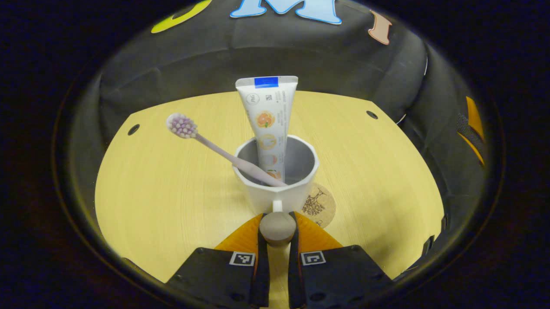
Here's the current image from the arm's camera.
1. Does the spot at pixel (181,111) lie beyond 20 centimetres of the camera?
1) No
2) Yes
2) Yes
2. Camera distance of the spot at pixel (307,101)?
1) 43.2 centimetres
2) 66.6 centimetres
1) 43.2 centimetres
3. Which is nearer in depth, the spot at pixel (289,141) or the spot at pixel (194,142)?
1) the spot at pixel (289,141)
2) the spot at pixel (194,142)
1) the spot at pixel (289,141)
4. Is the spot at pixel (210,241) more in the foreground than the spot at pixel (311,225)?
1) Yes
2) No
2) No
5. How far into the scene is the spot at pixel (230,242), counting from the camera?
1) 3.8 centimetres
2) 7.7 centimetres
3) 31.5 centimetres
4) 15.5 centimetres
2) 7.7 centimetres
